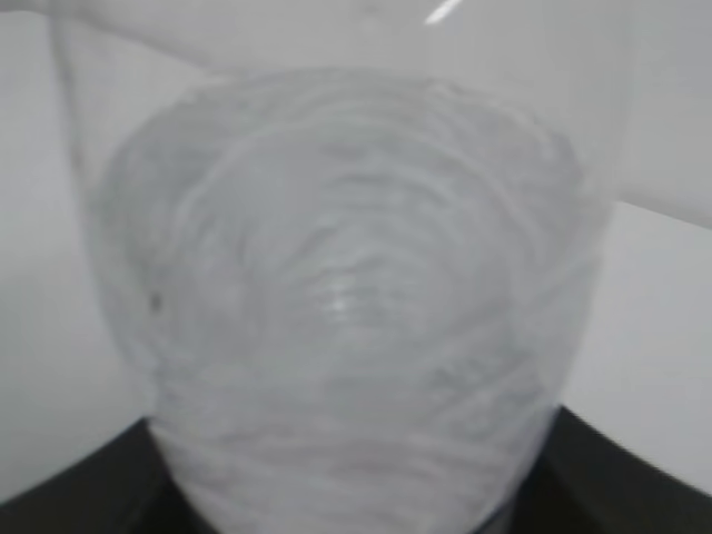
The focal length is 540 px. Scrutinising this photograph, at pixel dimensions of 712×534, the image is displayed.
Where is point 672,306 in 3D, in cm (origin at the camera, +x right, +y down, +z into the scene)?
(18.9, 3.6, 33.1)

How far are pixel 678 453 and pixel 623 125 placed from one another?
0.228 meters

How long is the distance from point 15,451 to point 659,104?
42.1cm

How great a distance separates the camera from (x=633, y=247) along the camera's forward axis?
376 mm

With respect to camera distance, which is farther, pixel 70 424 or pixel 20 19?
pixel 20 19

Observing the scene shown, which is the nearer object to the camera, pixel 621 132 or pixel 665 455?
pixel 665 455

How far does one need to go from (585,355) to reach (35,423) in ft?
0.922

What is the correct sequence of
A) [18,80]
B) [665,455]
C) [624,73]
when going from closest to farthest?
[665,455] < [624,73] < [18,80]

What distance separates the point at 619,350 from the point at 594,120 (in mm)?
171

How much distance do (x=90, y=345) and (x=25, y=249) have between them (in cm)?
10.7

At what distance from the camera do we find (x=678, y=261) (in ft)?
1.195

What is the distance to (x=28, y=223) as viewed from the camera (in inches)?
15.01

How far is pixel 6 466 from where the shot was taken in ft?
0.798

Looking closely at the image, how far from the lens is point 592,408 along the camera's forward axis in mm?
273

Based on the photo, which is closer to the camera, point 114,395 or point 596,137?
point 114,395

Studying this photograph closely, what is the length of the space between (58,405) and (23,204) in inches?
7.64

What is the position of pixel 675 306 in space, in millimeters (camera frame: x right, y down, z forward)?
(191, 36, 331)

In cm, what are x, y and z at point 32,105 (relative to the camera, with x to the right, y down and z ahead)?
(-31.3, -13.6, 53.0)

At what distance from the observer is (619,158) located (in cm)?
40.1

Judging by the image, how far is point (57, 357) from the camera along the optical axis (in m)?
0.293

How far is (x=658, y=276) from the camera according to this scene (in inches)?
13.85

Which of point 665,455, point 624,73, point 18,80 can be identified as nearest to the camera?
point 665,455

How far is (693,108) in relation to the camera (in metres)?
0.358
